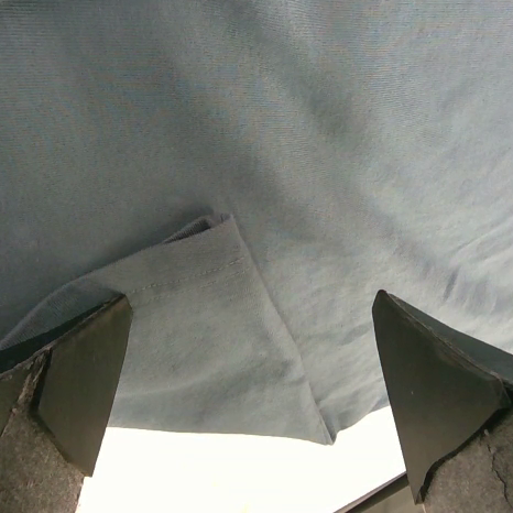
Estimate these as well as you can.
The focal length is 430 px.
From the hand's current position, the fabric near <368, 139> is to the right.
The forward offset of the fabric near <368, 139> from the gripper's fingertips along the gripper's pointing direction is 5.1 centimetres.
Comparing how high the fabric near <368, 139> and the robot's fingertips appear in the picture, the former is higher.
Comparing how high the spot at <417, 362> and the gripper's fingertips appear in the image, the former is lower.
